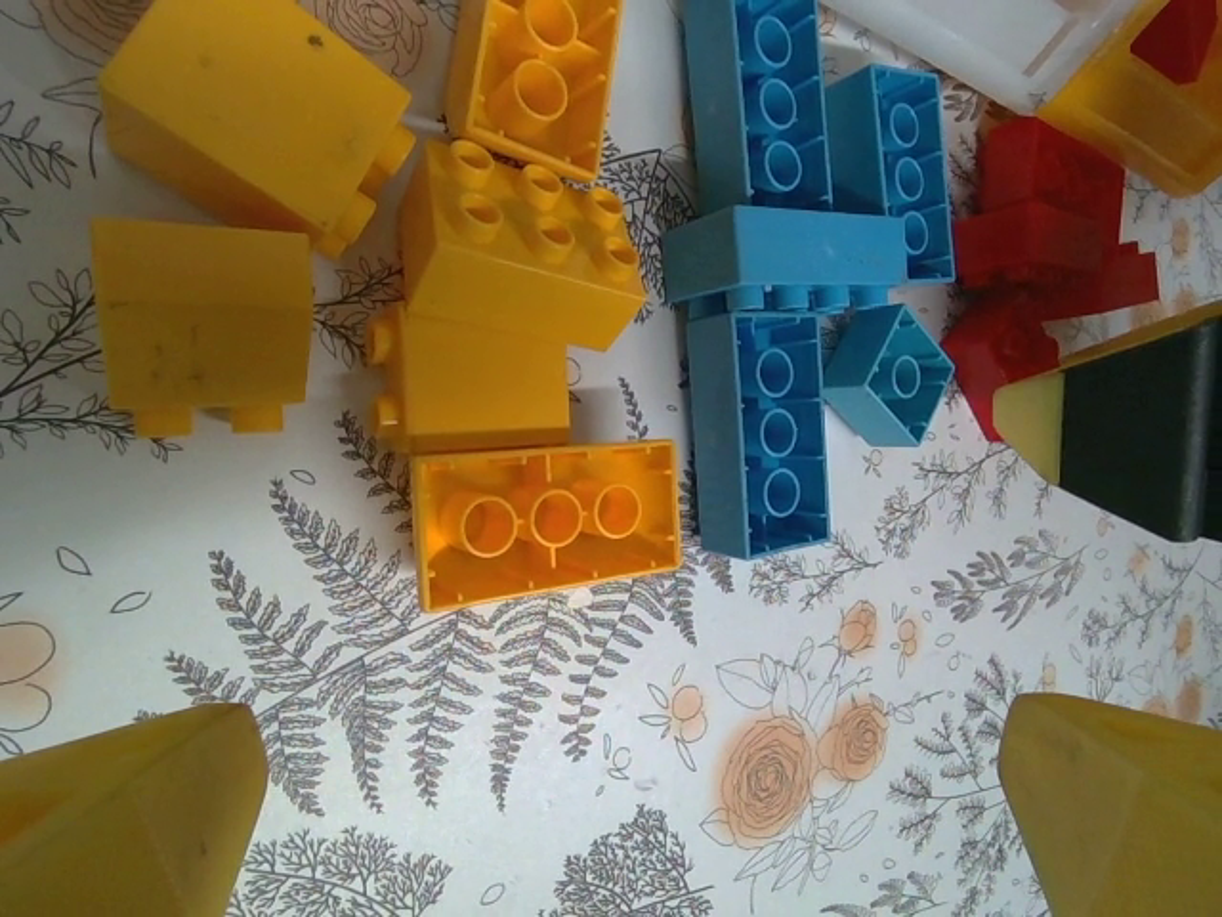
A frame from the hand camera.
Q1. Along the viewing direction, how far away is the white container? No need to be exact.
A1. roughly 23 cm

Q2. How far does the orange-yellow brick at <520, 253> lie from the point of view of this shot? No need to be exact.
A2. roughly 15 cm

Q3. Edge to edge, how wide is the orange-yellow brick at <520, 253>? No need to be exact.
A3. roughly 5 cm

